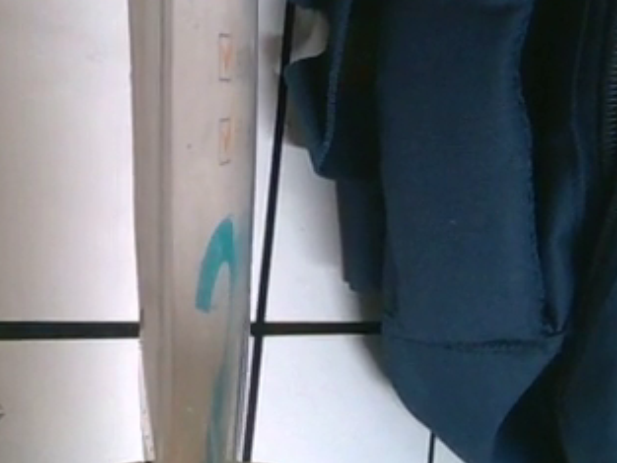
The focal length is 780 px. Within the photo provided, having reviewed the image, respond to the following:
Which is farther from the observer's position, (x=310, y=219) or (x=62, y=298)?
(x=310, y=219)

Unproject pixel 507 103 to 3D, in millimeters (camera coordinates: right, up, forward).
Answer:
(45, 30, 190)

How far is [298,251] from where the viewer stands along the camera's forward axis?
0.746 feet

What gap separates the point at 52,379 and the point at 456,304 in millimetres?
108

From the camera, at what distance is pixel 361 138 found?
213mm

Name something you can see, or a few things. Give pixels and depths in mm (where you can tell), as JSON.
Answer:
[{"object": "packet", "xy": [190, 144]}, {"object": "backpack", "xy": [537, 144], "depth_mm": 208}]

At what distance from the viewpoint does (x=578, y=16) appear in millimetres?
200

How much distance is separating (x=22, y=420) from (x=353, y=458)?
0.126 metres

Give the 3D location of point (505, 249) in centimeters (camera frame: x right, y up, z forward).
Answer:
(4.7, -0.4, 20.2)

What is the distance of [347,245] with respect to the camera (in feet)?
0.779

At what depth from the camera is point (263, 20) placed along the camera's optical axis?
210mm

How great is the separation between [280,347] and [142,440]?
0.177 feet

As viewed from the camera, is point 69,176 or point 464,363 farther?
point 464,363

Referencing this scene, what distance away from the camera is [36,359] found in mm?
161

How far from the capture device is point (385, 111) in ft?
0.674

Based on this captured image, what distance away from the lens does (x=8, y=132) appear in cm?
15.3
